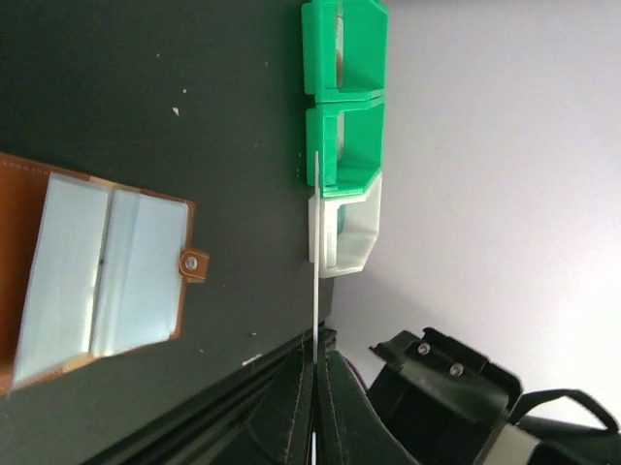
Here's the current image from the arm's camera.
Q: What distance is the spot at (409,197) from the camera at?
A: About 76.7 cm.
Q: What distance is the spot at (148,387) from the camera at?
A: About 26.9 cm.
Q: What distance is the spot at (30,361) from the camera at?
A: About 16.6 cm.
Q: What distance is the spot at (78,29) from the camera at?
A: About 18.9 cm.
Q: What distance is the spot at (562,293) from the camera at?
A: About 68.3 cm.
